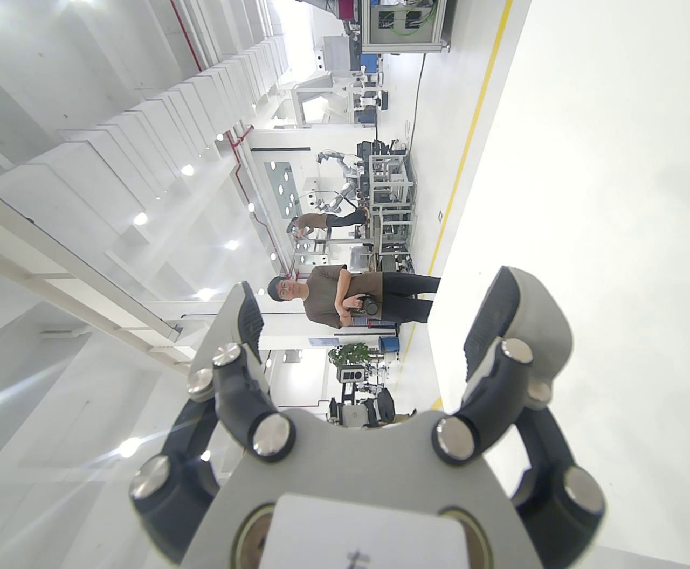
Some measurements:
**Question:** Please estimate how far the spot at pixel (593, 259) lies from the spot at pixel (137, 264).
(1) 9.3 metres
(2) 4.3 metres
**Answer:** 2

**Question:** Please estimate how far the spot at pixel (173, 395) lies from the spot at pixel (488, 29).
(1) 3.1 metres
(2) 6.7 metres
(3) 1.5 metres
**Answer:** 2

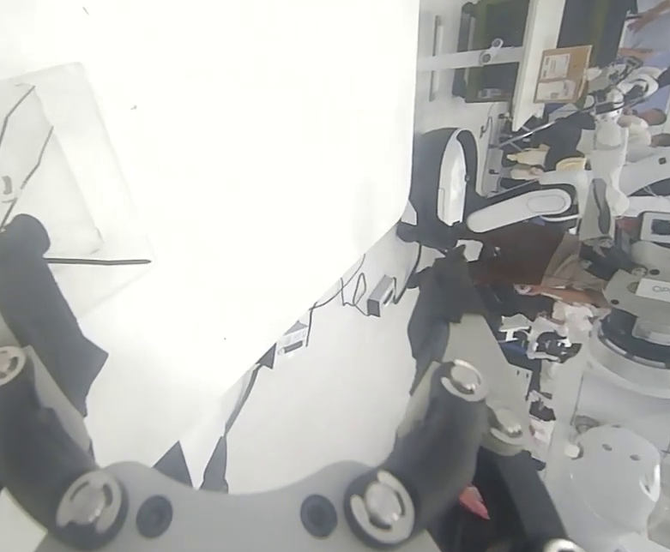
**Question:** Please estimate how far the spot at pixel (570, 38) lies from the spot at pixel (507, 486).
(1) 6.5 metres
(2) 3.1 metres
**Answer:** 2

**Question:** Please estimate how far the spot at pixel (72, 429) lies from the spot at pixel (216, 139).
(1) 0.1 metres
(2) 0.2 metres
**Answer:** 2

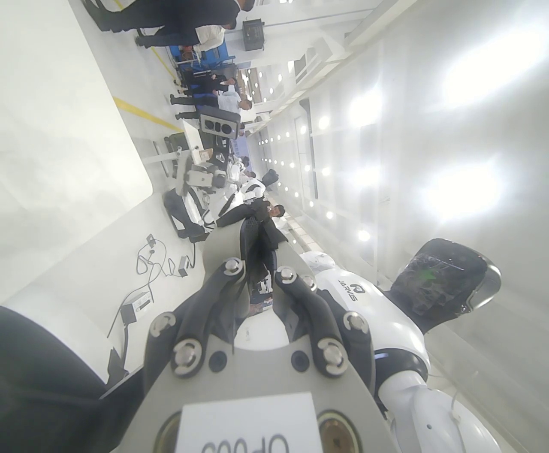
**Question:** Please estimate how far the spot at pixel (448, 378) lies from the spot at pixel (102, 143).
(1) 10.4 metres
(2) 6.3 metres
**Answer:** 2

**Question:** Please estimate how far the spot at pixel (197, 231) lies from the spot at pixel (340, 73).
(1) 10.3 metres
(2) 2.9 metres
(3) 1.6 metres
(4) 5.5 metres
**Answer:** 4

